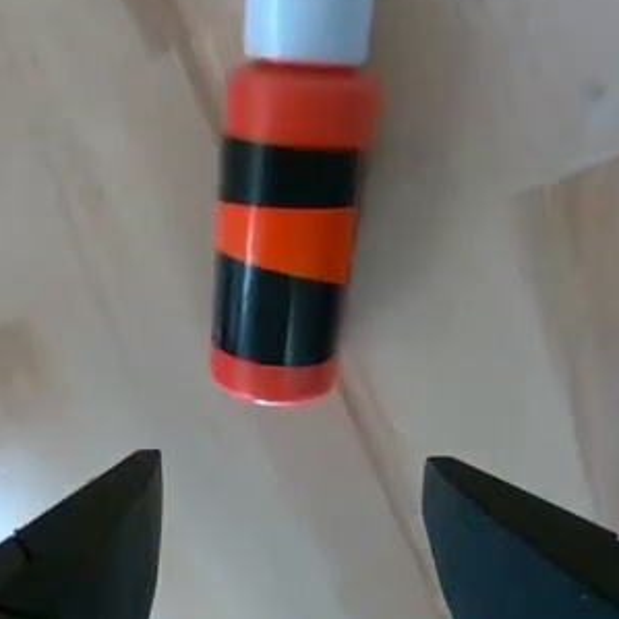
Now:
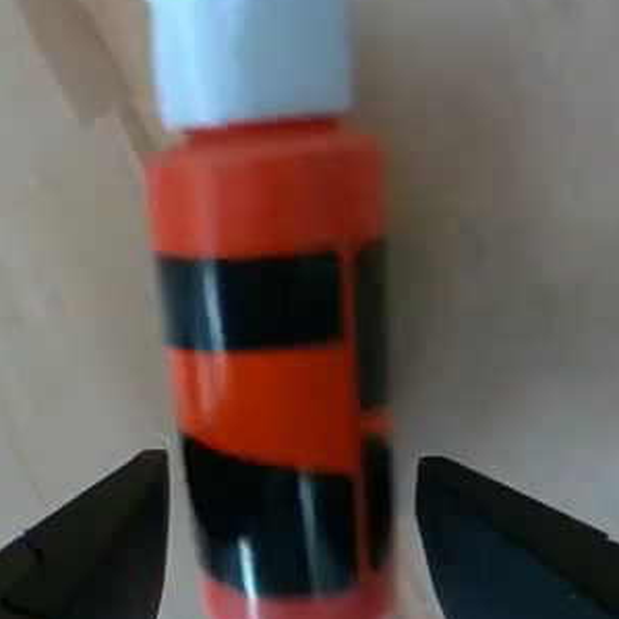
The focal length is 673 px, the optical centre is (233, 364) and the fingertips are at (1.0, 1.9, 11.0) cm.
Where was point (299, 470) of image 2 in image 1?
[291, 288]
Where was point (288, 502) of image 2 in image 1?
[281, 306]
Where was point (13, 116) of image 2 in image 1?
[102, 48]
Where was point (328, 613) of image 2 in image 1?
[293, 380]
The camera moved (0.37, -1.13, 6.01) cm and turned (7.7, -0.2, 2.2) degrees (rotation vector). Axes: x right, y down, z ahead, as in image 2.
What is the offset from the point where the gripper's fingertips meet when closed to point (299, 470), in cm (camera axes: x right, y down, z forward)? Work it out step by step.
Same point in image 1: (291, 288)
Lens distortion: small
Without the rotation = (291, 288) rotated by (-7.7, 0.2, -2.2) degrees = (292, 377)
Parallax in y = 377 - 470 = -93 px
Pixels from centre = 377 - 364 = 13 px
Depth = (focal length * move down - pixels from centre * move ahead) / parallax = (673 * (-1.13) - 13 * 6.01) / (-93) = (-760.49 - 78.13) / (-93) = -838.62 / (-93) = 9.0 cm
Right of the camera = (x - centre x) * depth / focal length = (299 - 233) * 9.0 / 673 = 0.9 cm
Down from the camera = (y - centre y) * depth / focal length = (470 - 364) * 9.0 / 673 = 1.4 cm
From the fingertips = (right, down, depth) - fingertips = (0.9, 1.4, 9.0) - (1.0, 1.9, 11.0) = (-0.1, -0.5, -2.0) cm
Between the fingers? maybe
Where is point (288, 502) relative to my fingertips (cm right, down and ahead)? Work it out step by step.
Same point in image 1: (281, 306)
Lens distortion: small
Without the rotation = (281, 306) rotated by (-7.7, 0.2, -2.2) degrees = (283, 395)
Parallax in y = 395 - 502 = -107 px
Pixels from centre = 395 - 364 = 31 px
Depth = (focal length * move down - pixels from centre * move ahead) / parallax = (673 * (-1.13) - 31 * 6.01) / (-107) = (-760.49 - 186.31) / (-107) = -946.8 / (-107) = 8.8 cm
Right of the camera = (x - centre x) * depth / focal length = (288 - 233) * 8.8 / 673 = 0.7 cm
Down from the camera = (y - centre y) * depth / focal length = (502 - 364) * 8.8 / 673 = 1.8 cm
From the fingertips = (right, down, depth) - fingertips = (0.7, 1.8, 8.8) - (1.0, 1.9, 11.0) = (-0.3, -0.1, -2.2) cm
Between the fingers? yes
